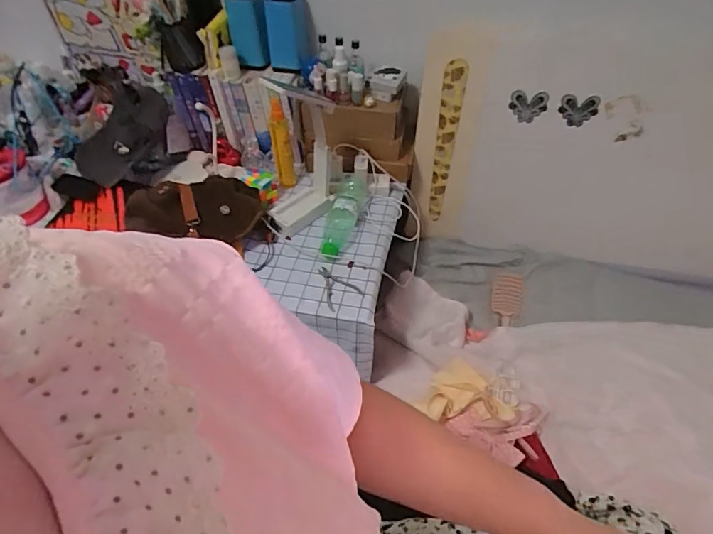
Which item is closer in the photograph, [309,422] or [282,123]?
[309,422]

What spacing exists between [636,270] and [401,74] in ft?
2.590

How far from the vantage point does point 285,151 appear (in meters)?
1.060

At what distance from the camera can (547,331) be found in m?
1.084

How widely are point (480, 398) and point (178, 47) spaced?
0.977 metres

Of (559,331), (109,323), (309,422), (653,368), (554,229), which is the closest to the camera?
(109,323)

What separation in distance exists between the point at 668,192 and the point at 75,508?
1.270 m

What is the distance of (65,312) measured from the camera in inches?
6.45

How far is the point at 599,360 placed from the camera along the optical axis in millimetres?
1018

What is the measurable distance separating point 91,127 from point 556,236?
1.254 metres

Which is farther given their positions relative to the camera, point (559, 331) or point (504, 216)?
point (504, 216)

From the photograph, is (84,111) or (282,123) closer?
(282,123)

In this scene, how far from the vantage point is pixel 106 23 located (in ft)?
3.530

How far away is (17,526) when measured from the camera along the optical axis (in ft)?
0.479

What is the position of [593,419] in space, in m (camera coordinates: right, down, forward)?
(0.498, 0.321, 0.957)

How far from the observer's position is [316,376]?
26.4 centimetres

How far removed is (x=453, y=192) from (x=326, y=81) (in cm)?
49.8

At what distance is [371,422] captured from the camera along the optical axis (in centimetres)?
37.0

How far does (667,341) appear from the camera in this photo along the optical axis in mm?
1002

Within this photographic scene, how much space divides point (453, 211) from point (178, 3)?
86.5cm

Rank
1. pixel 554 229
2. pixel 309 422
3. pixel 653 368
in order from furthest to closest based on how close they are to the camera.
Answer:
pixel 554 229
pixel 653 368
pixel 309 422

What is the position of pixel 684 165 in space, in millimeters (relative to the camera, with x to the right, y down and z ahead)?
(733, -228, 1015)

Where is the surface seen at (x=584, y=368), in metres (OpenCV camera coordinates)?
(0.509, 0.228, 1.015)
